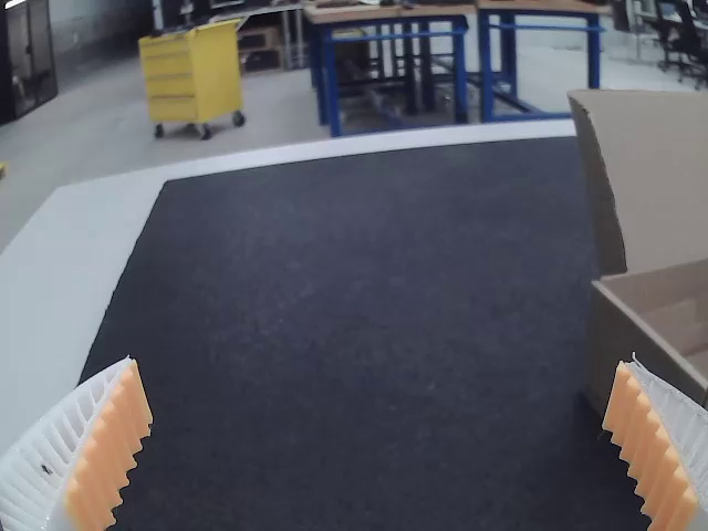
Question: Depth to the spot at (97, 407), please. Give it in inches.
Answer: ~4.2 inches

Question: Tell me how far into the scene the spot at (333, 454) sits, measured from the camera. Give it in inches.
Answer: ~14.9 inches

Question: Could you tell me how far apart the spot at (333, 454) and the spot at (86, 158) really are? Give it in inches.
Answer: ~189.2 inches

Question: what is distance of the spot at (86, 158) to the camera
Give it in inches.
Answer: ~173.2 inches

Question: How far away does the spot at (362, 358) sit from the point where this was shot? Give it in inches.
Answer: ~18.5 inches

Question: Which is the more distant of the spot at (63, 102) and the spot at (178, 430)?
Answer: the spot at (63, 102)

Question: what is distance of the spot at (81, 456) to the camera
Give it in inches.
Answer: ~3.7 inches

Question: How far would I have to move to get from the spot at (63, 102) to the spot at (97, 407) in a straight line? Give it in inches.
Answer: ~378.5 inches

